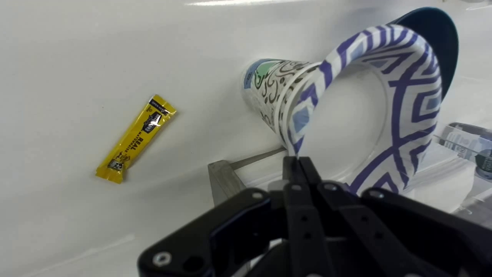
Operator: So how long's the yellow packet at pixel (134, 140)? (Unit: cm) Format: JSON
Robot: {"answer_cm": 10.9}
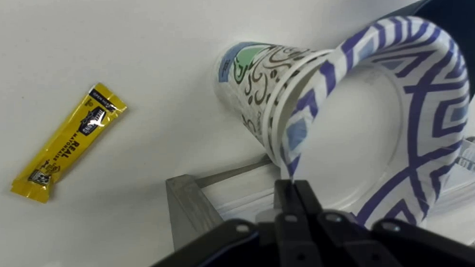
Operator: So how long's the yellow mayonnaise packet at pixel (70, 142)? (Unit: cm) Format: JSON
Robot: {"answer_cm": 11.0}
